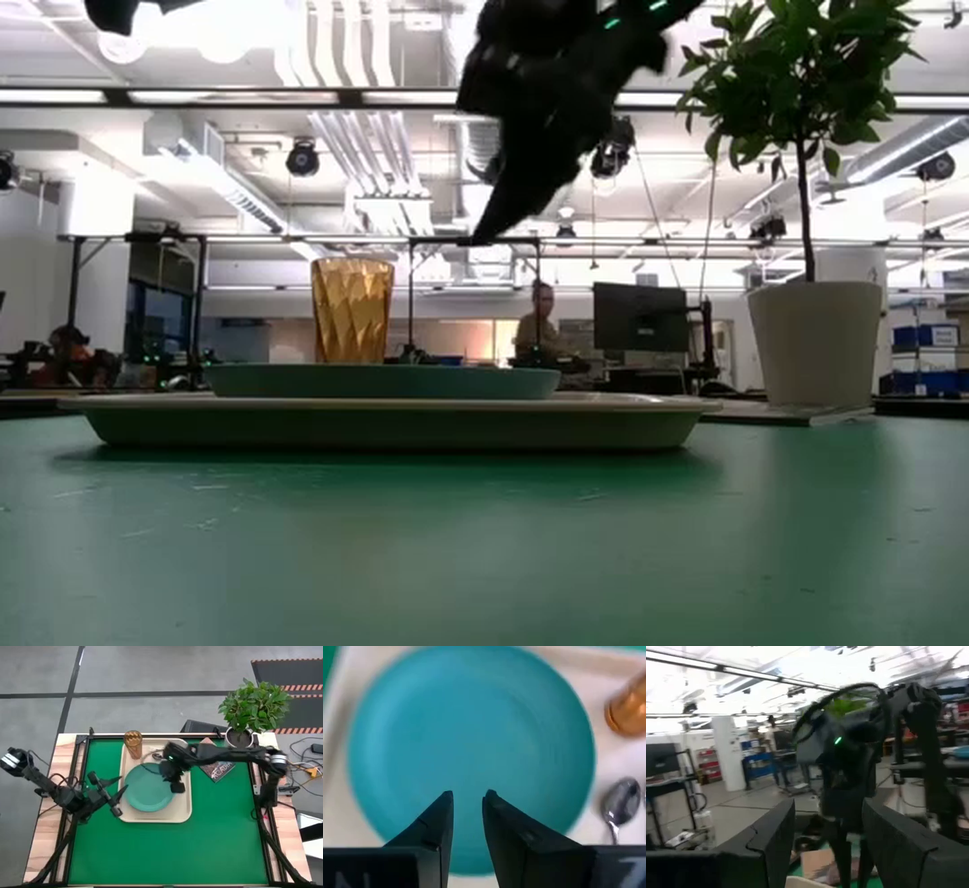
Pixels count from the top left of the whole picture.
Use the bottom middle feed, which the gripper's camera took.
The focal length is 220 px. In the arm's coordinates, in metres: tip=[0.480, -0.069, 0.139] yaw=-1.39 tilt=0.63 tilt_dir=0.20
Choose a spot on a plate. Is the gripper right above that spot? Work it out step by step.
Plate: at (469, 747)
Spot straight below the gripper: (463, 816)
Offset right in the image ≈ 0.007 m
Offset up in the image ≈ 0.076 m
Image right, in the arm's axes = (cos(yaw), sin(yaw)) = (cos(-1.39), sin(-1.39)) = (0.180, -0.984)
Image up, in the arm's axes = (-sin(yaw), cos(yaw)) = (0.984, 0.180)
Move = offset right * image right + offset up * image up = 0.007 * (0.180, -0.984) + 0.076 * (0.984, 0.180) = (0.076, 0.007) m
New position = tip + move = (0.480, -0.069) + (0.076, 0.007) = (0.556, -0.062) m
Length of the move = sqrt(0.076^2 + 0.007^2) = 0.076 m
Lined up (within 0.02 m)? 0.076 >= 0.02, so no
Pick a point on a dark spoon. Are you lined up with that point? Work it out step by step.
Dark spoon: at (619, 804)
Spot straight below the gripper: (463, 816)
Offset right in the image ≈ 0.170 m
Offset up in the image ≈ 0.013 m
Image right, in the arm's axes = (cos(yaw), sin(yaw)) = (cos(-1.39), sin(-1.39)) = (0.180, -0.984)
Image up, in the arm's axes = (-sin(yaw), cos(yaw)) = (0.984, 0.180)
Move = offset right * image right + offset up * image up = 0.170 * (0.180, -0.984) + 0.013 * (0.984, 0.180) = (0.043, -0.165) m
New position = tip + move = (0.480, -0.069) + (0.043, -0.165) = (0.523, -0.234) m
Length of the move = sqrt(0.043^2 + (-0.165)^2) = 0.171 m
Lined up (within 0.02 m)? 0.171 >= 0.02, so no
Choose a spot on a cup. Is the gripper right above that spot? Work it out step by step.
Cup: at (638, 703)
Spot straight below the gripper: (463, 816)
Offset right in the image ≈ 0.178 m
Offset up in the image ≈ 0.111 m
Image right, in the arm's axes = (cos(yaw), sin(yaw)) = (cos(-1.39), sin(-1.39)) = (0.180, -0.984)
Image up, in the arm's axes = (-sin(yaw), cos(yaw)) = (0.984, 0.180)
Move = offset right * image right + offset up * image up = 0.178 * (0.180, -0.984) + 0.111 * (0.984, 0.180) = (0.141, -0.155) m
New position = tip + move = (0.480, -0.069) + (0.141, -0.155) = (0.621, -0.224) m
Length of the move = sqrt(0.141^2 + (-0.155)^2) = 0.210 m
Lined up (within 0.02 m)? 0.210 >= 0.02, so no
